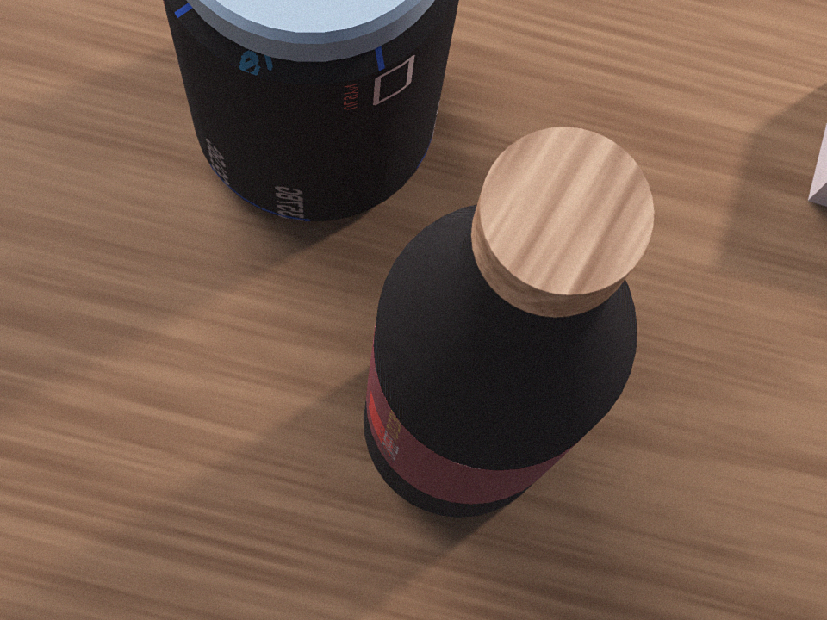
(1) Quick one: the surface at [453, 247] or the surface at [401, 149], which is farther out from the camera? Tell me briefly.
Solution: The surface at [401, 149], I'd say.
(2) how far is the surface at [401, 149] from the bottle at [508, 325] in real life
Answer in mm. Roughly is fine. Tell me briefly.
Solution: Roughly 175 mm in a straight line.
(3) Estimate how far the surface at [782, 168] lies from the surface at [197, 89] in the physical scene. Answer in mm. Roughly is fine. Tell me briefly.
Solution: Roughly 202 mm.
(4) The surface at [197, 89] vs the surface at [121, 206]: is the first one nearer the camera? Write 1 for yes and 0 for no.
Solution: 1
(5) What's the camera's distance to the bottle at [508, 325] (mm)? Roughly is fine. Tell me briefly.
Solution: Somewhere near 296 mm.
